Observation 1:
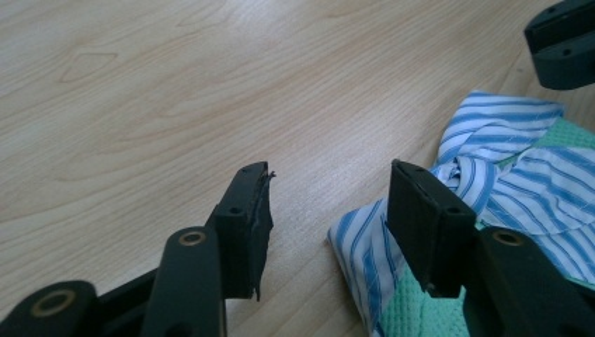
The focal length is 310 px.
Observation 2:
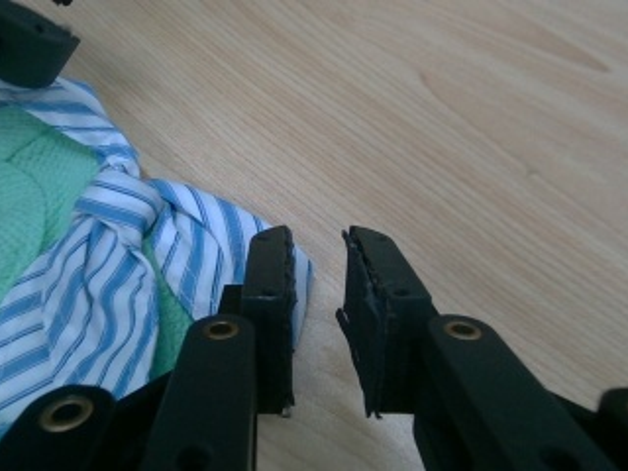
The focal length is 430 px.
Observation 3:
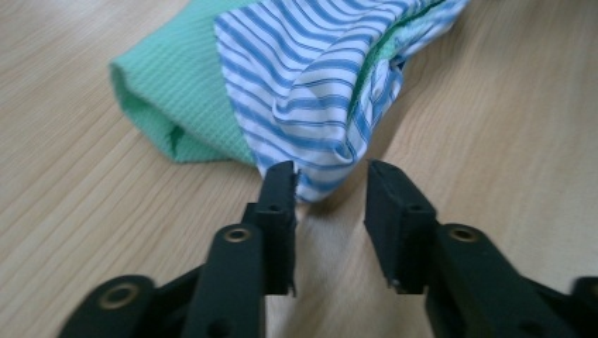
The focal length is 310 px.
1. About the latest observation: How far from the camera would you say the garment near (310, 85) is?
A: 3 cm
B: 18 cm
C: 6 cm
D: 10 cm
D
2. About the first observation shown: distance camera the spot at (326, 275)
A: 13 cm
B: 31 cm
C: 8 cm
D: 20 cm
A
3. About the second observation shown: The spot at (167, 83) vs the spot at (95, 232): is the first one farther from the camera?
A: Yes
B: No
A
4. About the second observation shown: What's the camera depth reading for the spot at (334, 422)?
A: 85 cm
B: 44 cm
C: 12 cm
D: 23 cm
C
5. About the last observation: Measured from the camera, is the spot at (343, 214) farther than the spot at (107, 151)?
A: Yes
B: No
B
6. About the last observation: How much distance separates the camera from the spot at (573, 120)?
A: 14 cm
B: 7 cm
A
